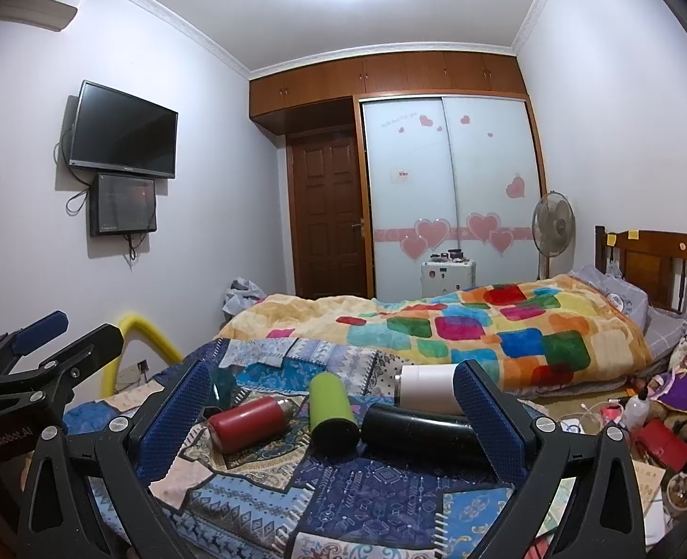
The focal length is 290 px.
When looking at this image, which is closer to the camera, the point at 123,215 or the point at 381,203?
the point at 123,215

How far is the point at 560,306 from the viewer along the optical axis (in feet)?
2.79

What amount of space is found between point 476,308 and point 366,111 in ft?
6.33

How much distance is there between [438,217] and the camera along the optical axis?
7.087 ft

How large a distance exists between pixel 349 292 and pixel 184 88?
95.64 inches

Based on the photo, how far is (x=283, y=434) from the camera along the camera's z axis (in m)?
0.39

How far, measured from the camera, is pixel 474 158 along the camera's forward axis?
2.00m

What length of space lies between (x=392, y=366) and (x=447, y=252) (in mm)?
1525

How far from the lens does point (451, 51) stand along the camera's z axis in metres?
1.83

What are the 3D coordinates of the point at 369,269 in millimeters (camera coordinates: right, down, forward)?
(211, -81, 2330)

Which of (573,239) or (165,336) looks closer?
(165,336)

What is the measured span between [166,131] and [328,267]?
209.5 cm

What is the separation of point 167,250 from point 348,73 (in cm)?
205.1

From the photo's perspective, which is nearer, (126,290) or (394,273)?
(126,290)

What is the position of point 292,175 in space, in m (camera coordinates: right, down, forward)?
(-0.548, -1.130, 2.983)

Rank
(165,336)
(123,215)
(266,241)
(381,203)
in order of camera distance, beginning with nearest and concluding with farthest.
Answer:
1. (123,215)
2. (165,336)
3. (381,203)
4. (266,241)

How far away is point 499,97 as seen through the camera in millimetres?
1836

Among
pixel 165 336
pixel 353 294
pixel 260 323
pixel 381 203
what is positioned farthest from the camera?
pixel 353 294

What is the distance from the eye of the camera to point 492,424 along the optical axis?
3.01 inches

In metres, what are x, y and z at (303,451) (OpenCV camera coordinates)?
(-0.053, 0.236, 0.344)

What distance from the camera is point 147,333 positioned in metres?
1.24

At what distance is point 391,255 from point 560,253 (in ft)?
4.33

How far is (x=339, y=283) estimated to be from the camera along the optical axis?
3.04 m
